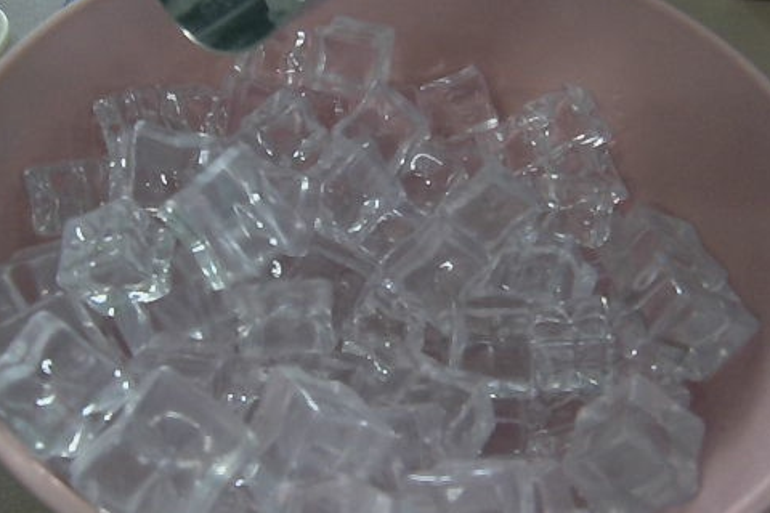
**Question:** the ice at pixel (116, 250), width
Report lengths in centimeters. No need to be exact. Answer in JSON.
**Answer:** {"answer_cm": 3}

